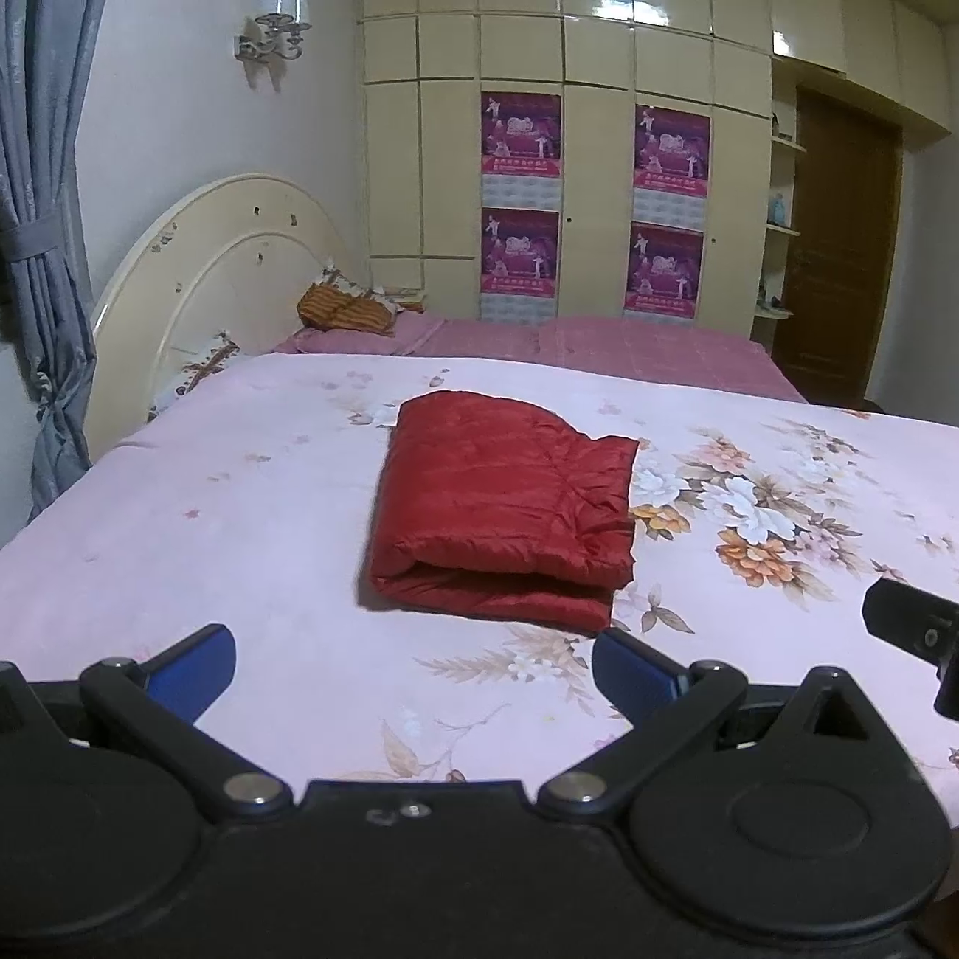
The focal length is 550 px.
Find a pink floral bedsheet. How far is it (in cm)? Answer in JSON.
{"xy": [194, 532], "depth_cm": 54.3}
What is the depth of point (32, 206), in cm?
70.9
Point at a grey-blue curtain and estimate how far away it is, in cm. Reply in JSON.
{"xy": [35, 244], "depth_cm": 74.2}
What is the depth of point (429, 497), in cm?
48.0
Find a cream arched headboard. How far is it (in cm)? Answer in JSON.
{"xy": [216, 281], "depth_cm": 139.0}
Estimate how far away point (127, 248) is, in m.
1.104
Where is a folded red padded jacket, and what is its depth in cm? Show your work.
Pixel: (500, 510)
Endpoints: (378, 491), (633, 529)
Span in pixels = sqrt((633 - 378)^2 + (529 - 491)^2) = 258 px
Physical span: about 23.9 cm
Distance from the camera = focal length * physical span / span in pixels = 550 * 23.9 / 258 = 50.9 cm
